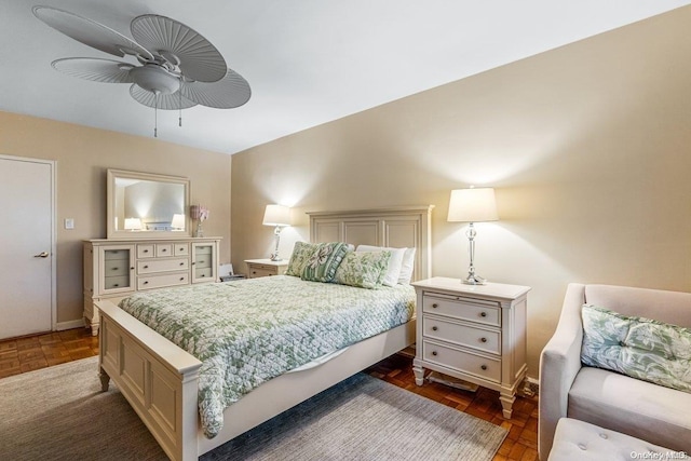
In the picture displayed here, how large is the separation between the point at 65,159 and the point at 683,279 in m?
5.73

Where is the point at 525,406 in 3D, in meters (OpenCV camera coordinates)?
(1.22, 1.20, 2.09)

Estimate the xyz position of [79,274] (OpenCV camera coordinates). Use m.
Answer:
(-3.27, 0.54, 3.78)

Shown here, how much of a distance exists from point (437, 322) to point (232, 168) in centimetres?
425

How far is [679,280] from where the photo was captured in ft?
5.95

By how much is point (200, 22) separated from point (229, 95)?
44cm

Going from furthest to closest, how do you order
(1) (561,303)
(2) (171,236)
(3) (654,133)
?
1. (2) (171,236)
2. (1) (561,303)
3. (3) (654,133)

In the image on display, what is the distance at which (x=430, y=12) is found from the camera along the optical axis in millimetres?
1843

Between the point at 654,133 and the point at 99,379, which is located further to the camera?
the point at 99,379

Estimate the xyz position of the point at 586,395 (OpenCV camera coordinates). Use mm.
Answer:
(1111, 761, 1418)

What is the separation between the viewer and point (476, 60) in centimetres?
237

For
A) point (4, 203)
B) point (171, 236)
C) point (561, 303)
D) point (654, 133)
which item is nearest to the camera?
point (654, 133)

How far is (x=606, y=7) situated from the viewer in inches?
71.0

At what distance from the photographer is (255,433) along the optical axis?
1805mm

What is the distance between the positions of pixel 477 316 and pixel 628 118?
1587 millimetres

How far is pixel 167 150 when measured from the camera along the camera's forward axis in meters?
4.45

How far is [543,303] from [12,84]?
477cm

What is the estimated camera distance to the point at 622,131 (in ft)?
6.48

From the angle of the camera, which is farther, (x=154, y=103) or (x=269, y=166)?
(x=269, y=166)

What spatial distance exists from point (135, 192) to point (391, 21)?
153 inches

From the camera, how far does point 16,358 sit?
284 centimetres

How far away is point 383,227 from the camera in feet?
10.3

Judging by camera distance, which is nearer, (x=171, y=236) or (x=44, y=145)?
(x=44, y=145)
